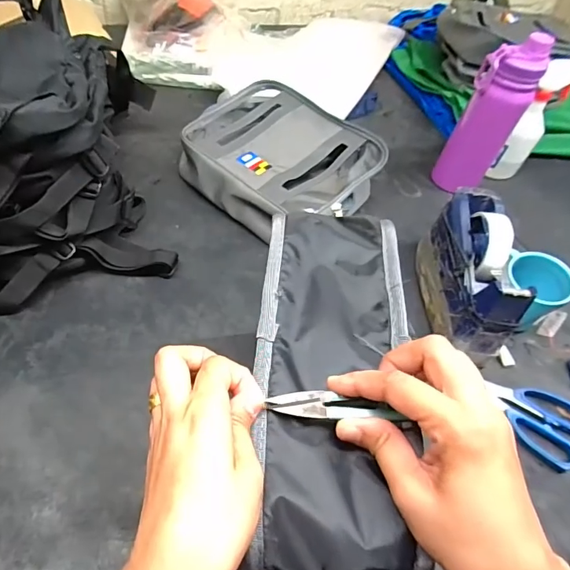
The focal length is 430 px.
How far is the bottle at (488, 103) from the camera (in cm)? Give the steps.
Edge pixels: (532, 32), (458, 188)
Physical size ≈ 26.7 cm
Size in the image = √((532 - 458)² + (188 - 32)²) = 173 px
Depth = focal length · physical size / size in the image = 430 · 26.7 / 173 = 66.4 cm
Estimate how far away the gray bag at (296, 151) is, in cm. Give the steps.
Edge pixels: (192, 120), (357, 211)
Physical size ≈ 29.9 cm
Size in the image = √((357 - 192)² + (211 - 120)²) = 188 px
Depth = focal length · physical size / size in the image = 430 · 29.9 / 188 = 68.4 cm
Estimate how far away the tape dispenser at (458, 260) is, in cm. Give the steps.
Edge pixels: (448, 200), (495, 355)
Physical size ≈ 20.2 cm
Size in the image = √((495 - 448)² + (355 - 200)²) = 162 px
Depth = focal length · physical size / size in the image = 430 · 20.2 / 162 = 53.6 cm
